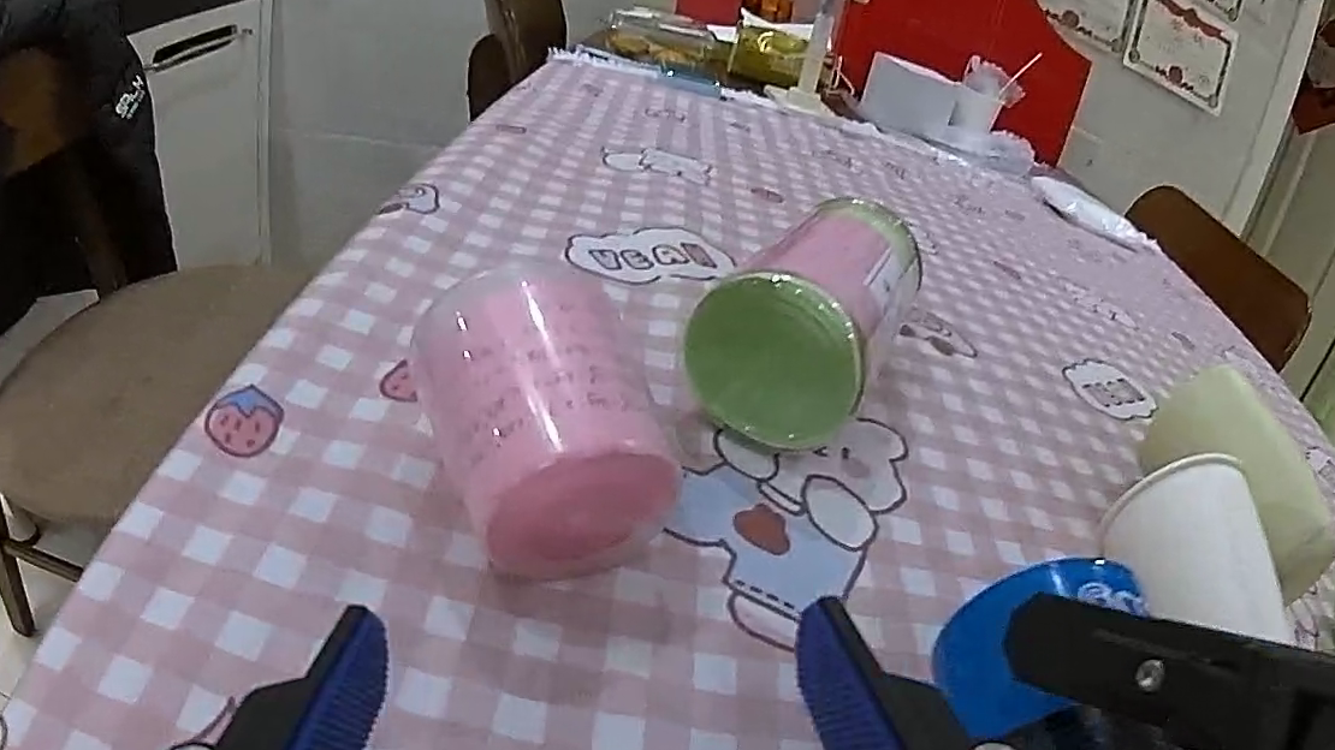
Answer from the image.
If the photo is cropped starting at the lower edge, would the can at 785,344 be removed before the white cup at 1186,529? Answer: No.
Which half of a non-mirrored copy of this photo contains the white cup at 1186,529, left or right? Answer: Right.
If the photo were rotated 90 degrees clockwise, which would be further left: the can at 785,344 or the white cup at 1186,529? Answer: The white cup.
